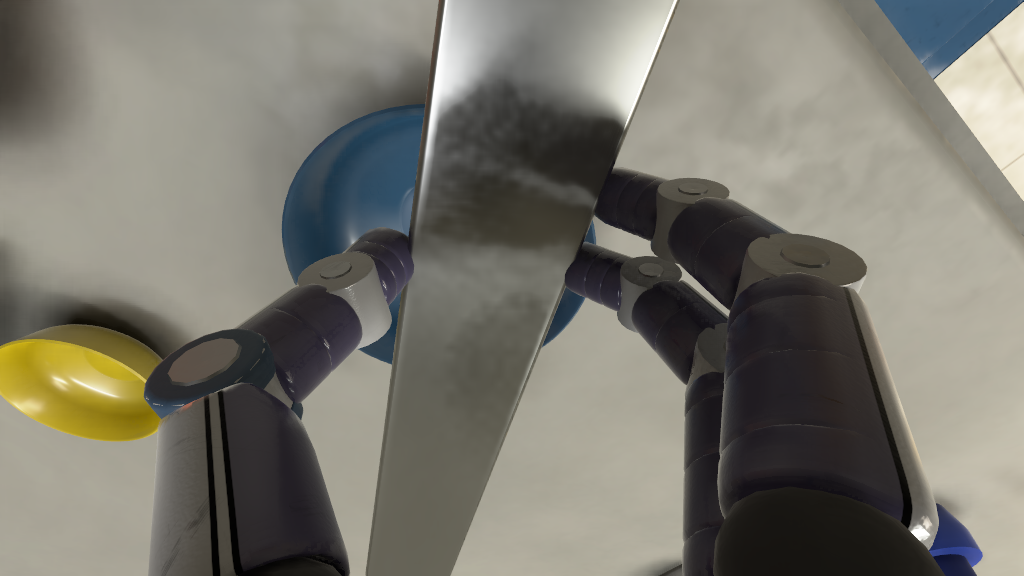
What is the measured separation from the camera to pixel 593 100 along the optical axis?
0.10 meters

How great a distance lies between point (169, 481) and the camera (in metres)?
0.06

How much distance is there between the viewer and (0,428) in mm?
388

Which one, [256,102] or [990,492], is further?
[990,492]

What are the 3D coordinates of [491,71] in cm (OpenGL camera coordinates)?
(-0.5, 4.9, -9.5)

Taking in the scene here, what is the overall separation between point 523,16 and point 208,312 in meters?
0.34

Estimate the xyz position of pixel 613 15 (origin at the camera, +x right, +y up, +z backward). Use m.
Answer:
(0.022, 0.058, -0.090)

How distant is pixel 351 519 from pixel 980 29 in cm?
137.8

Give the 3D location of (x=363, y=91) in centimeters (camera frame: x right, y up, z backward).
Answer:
(-8.3, 11.0, -23.6)

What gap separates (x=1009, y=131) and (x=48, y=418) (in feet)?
6.39

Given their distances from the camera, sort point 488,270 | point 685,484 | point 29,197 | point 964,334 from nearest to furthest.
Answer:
point 685,484 < point 488,270 < point 29,197 < point 964,334

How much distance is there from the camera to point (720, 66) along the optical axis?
23.6 centimetres

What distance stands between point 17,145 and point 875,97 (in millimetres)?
505

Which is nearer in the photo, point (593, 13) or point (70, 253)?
point (593, 13)

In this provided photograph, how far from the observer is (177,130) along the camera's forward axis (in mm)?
245

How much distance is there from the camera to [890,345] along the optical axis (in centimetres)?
36.6

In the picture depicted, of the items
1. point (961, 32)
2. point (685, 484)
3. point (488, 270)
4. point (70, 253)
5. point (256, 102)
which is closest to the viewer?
point (685, 484)

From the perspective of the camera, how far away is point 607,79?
0.10 meters

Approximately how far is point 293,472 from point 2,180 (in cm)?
35.5

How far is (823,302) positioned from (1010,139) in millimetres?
1746

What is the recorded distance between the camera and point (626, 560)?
1.943 ft

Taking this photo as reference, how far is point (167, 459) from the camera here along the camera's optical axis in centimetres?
6.2

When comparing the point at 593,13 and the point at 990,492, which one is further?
the point at 990,492
